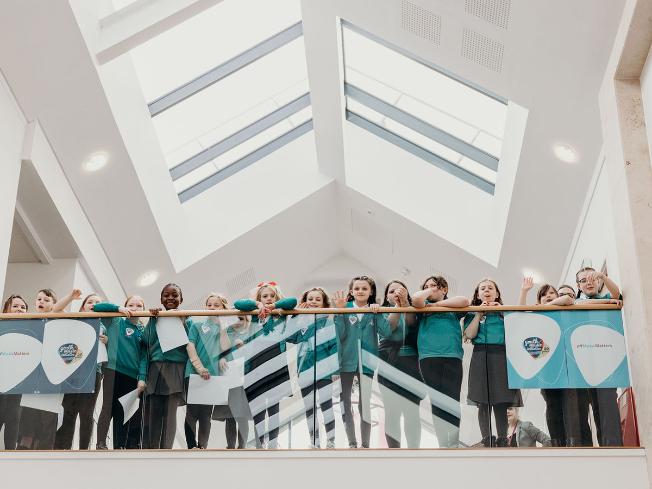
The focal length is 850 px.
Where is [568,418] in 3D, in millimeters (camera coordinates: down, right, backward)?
(1409, 1964, -6929)

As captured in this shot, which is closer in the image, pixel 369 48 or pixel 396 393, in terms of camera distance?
pixel 396 393

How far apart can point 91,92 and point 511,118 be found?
517 cm

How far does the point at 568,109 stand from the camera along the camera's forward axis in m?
8.86

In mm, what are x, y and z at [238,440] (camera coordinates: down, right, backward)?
(1632, -725, -7027)

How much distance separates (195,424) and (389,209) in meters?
6.84

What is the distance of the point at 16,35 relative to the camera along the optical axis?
811 centimetres

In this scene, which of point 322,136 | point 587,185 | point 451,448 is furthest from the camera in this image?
point 322,136

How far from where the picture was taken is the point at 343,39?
11.5m

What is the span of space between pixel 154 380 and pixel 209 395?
483 millimetres

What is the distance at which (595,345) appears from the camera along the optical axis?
23.7 ft

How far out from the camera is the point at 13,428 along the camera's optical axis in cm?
723

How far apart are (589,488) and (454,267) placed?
697 cm

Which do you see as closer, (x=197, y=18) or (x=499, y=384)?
(x=499, y=384)

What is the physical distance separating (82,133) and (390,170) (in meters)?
5.29

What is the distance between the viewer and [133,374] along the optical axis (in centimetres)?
716

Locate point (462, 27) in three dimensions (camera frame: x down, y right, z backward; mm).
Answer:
(-2267, 1424, -8912)

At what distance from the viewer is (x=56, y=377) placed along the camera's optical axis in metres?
7.31

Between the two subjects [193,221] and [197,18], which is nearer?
[197,18]

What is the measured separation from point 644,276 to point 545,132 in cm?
279

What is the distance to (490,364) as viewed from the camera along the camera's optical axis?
7.03 metres

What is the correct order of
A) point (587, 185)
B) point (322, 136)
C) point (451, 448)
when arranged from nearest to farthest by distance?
point (451, 448) < point (587, 185) < point (322, 136)

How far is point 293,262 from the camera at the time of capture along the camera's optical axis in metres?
15.4
